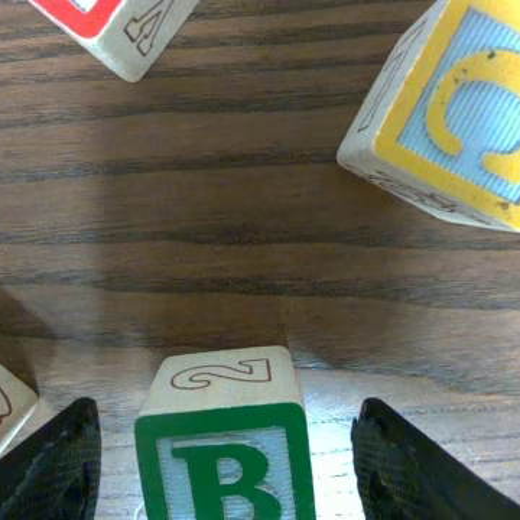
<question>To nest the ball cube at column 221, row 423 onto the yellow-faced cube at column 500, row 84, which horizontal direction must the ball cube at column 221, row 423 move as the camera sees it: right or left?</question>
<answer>Right</answer>
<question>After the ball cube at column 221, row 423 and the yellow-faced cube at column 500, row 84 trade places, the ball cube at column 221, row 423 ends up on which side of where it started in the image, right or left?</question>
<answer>Right</answer>
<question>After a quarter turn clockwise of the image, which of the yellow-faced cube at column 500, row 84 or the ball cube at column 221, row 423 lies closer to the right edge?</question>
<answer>The yellow-faced cube</answer>
